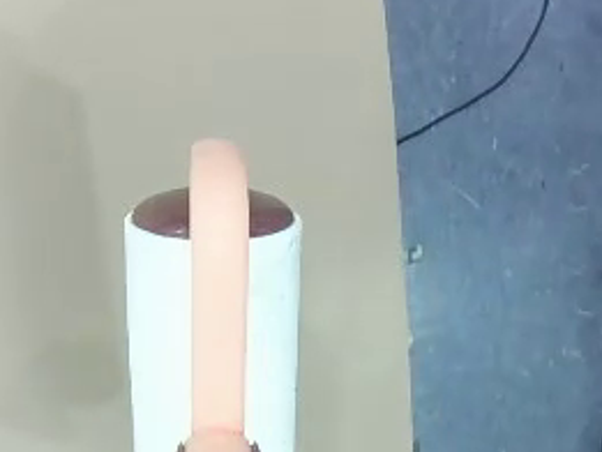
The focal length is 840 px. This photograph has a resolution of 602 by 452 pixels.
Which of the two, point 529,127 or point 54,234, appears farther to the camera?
point 529,127

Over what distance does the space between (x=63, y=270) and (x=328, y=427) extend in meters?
0.121

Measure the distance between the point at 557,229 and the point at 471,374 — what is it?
0.841 ft

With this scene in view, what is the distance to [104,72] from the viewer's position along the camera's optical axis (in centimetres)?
28.5

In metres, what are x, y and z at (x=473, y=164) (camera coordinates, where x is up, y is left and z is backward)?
(0.091, -0.247, -1.185)

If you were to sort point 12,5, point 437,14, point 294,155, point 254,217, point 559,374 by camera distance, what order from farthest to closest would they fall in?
point 559,374
point 437,14
point 294,155
point 12,5
point 254,217

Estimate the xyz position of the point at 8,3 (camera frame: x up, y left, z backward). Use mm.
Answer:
(80, 100, -273)

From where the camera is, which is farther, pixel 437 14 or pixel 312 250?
pixel 437 14

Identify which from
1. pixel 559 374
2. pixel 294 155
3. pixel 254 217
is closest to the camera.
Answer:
pixel 254 217

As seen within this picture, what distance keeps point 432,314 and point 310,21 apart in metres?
0.935

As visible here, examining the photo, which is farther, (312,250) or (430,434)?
(430,434)

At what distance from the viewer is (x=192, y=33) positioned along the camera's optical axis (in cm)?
29.1

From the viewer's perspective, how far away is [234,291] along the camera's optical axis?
162mm

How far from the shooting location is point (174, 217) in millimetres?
184

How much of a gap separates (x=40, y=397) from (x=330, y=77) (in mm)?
160

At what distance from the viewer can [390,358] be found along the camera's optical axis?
0.327 meters

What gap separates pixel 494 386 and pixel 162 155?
1041 mm

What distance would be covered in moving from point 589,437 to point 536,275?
0.304 m

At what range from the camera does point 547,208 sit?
122.5cm

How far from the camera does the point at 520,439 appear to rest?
1.264m

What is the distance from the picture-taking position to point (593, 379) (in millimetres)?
1288

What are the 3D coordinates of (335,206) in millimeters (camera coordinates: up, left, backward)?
(8, -13, -313)

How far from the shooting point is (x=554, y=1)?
118.8 cm
